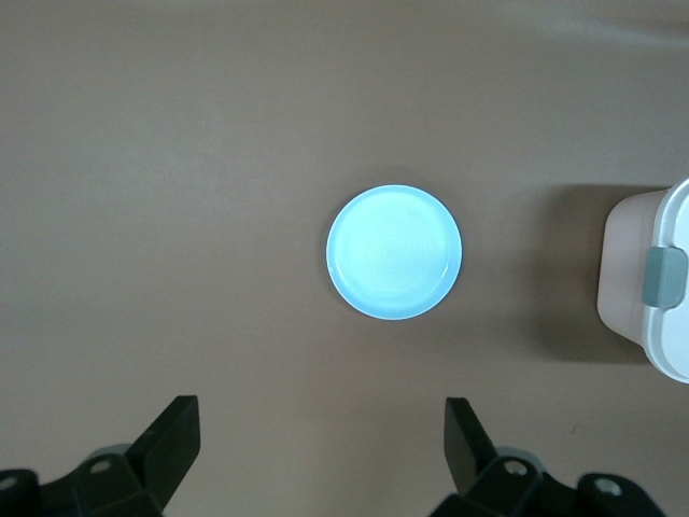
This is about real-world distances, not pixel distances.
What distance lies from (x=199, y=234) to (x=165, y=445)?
499 mm

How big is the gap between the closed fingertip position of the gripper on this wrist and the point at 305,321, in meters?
0.44

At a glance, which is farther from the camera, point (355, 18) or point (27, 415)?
point (27, 415)

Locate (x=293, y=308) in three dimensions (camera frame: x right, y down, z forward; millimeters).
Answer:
(-79, 65, 601)

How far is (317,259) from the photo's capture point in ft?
1.95

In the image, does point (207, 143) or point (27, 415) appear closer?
point (207, 143)

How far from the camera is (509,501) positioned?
0.09 m

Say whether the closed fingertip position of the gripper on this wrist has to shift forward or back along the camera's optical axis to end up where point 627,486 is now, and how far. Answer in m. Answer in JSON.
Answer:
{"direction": "back", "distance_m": 0.069}

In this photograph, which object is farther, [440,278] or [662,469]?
[662,469]

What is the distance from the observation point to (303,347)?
60.8 centimetres

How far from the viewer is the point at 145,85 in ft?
1.85

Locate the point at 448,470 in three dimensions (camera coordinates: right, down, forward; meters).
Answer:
(0.153, 0.315, 0.632)

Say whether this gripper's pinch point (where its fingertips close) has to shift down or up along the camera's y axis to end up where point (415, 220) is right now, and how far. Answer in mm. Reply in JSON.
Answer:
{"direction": "up", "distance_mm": 122}

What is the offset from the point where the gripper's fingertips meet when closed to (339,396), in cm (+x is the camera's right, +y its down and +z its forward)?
(-0.2, 13.6, 45.3)

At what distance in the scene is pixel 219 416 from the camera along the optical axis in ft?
2.03

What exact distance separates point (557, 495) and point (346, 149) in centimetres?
52.5

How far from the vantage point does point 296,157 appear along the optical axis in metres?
0.58

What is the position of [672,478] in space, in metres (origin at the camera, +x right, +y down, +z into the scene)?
(0.498, 0.331, 0.638)

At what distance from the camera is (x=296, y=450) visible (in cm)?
62.5

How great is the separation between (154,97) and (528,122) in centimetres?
51.6

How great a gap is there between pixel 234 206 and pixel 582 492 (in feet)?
1.80

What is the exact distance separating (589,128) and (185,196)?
57.2 cm

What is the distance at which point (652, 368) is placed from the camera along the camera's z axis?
61.8 cm

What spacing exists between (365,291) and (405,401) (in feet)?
0.58

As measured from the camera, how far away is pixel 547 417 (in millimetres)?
625
